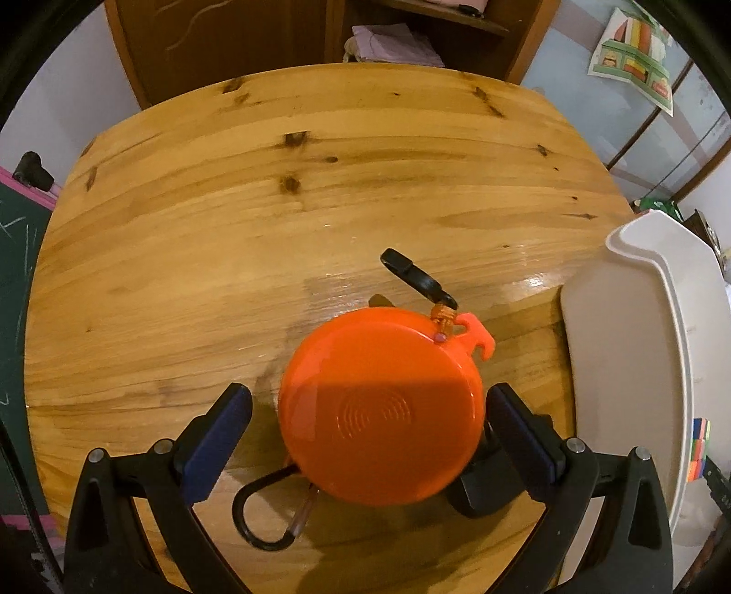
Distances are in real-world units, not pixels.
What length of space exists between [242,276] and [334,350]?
80 millimetres

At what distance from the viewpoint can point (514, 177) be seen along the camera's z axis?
7.29 inches

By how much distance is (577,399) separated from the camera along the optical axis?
124 millimetres

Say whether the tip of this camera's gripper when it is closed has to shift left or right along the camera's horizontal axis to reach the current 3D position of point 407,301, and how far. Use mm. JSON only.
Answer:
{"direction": "right", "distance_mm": 21}

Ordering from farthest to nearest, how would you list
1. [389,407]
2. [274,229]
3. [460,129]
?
[460,129] > [274,229] > [389,407]

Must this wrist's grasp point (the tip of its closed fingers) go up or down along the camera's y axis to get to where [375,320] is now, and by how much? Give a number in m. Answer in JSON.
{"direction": "up", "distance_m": 0.030}

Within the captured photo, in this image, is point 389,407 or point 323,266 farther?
point 323,266

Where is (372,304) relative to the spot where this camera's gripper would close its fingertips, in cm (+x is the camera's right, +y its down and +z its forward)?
(0.3, -3.6, 0.8)

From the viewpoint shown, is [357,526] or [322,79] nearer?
[357,526]

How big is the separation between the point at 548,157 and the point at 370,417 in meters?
0.285

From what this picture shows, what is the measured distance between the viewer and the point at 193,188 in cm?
15.3

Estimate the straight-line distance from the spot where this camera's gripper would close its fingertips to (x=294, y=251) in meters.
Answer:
0.075

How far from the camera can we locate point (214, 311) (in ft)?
0.424

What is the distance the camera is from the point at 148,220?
0.467 ft

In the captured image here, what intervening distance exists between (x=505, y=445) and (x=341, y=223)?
0.135 meters

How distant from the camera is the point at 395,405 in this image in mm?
82

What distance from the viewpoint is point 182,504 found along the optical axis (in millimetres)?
43

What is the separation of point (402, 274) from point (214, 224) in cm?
11.8

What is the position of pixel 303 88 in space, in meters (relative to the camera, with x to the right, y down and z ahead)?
(-0.059, -0.203, 0.201)

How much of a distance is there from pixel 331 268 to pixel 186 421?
0.110 m

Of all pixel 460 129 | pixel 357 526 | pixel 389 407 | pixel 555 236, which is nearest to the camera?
pixel 389 407

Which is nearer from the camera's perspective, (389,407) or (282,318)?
(389,407)

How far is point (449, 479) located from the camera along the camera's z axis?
0.076 m

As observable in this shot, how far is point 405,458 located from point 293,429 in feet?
0.122

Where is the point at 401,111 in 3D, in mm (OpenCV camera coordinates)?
(30, -166, 197)

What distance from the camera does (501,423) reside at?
0.287ft

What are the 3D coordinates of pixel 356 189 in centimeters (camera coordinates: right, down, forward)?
(-0.6, -7.1, 16.2)
